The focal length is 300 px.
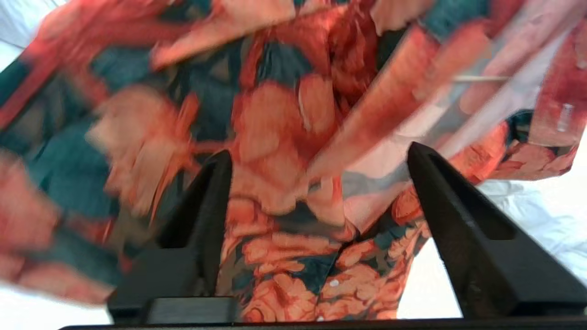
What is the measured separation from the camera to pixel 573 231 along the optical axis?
3.014 feet

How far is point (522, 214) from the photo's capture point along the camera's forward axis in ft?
3.18

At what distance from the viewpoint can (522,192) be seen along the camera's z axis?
978 mm

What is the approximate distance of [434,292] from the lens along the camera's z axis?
0.72m

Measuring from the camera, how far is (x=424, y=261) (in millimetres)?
763
